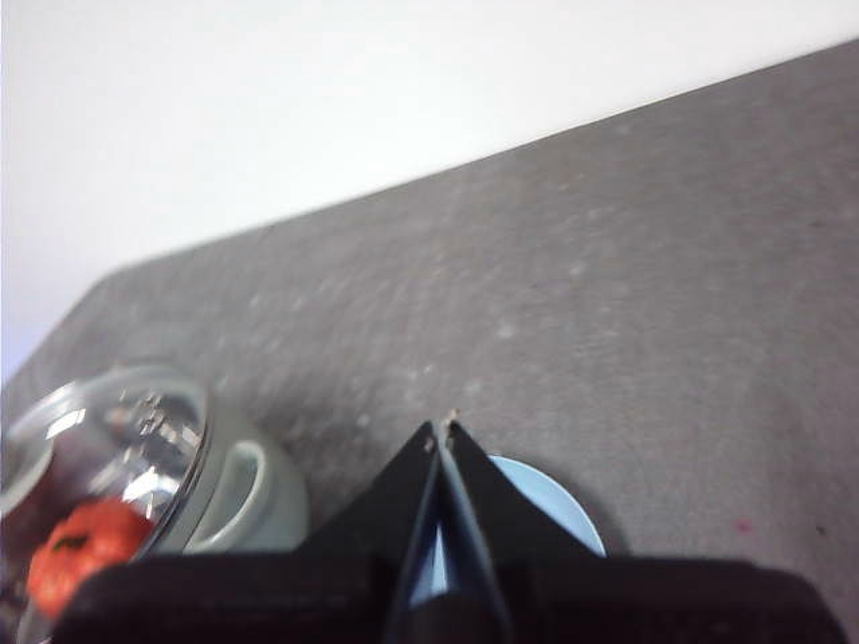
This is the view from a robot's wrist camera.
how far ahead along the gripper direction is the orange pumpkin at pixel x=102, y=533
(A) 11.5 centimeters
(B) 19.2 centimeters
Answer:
B
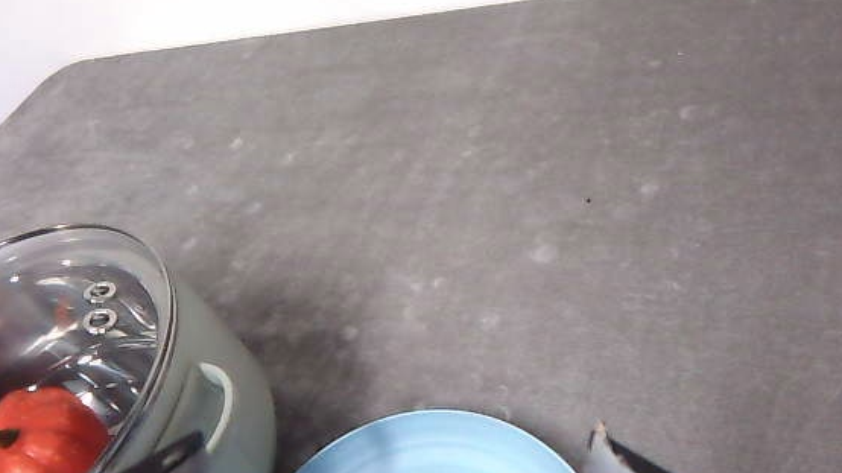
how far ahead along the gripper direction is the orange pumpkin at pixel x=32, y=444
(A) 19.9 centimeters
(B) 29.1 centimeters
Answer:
A
